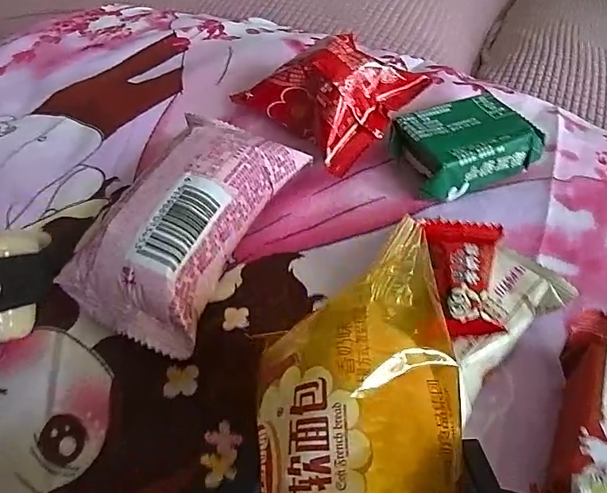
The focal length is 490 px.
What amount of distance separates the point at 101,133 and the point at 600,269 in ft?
0.82

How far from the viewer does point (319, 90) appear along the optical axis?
20.8 centimetres

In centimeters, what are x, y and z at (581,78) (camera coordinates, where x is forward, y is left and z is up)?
(34.1, -22.2, 14.8)

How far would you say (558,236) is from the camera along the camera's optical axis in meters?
0.20

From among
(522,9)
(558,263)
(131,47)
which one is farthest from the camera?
(522,9)

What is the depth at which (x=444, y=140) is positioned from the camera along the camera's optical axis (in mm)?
211

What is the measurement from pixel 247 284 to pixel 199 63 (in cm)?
17.2

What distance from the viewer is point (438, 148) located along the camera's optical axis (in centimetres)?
20.6

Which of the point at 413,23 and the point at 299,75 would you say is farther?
the point at 413,23

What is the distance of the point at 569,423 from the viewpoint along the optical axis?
12.6 centimetres

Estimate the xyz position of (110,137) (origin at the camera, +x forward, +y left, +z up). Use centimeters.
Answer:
(23.3, 9.9, 5.8)

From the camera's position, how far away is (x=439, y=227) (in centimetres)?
15.4

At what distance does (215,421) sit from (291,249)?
0.246 ft

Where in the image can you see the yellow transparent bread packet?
(364, 444)

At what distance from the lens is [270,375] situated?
0.371 ft

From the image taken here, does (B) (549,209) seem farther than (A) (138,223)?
Yes

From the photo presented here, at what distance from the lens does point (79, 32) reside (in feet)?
1.13

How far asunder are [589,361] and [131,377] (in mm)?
155
